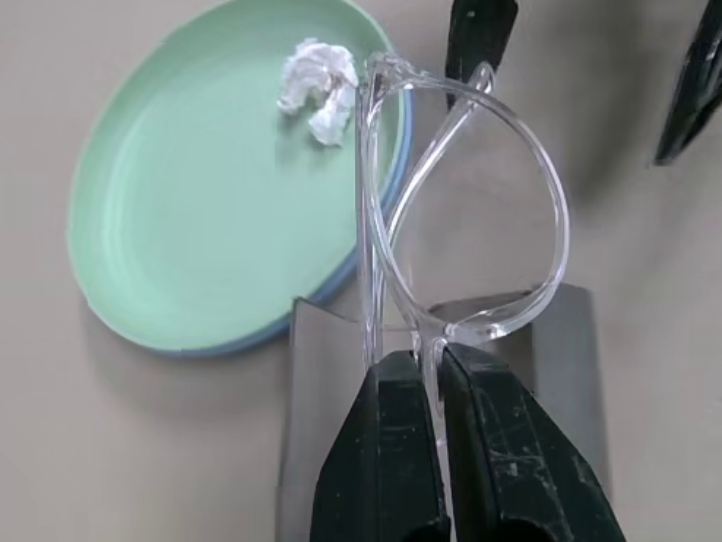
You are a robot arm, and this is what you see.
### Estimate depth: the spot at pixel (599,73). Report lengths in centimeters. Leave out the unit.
24.4

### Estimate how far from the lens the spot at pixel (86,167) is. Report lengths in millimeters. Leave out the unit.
336

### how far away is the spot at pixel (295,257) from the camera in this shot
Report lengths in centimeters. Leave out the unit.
27.1

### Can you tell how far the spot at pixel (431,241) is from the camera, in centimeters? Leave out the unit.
25.2

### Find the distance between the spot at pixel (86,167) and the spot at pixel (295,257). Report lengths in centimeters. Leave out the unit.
15.2

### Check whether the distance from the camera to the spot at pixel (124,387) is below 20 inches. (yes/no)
Yes

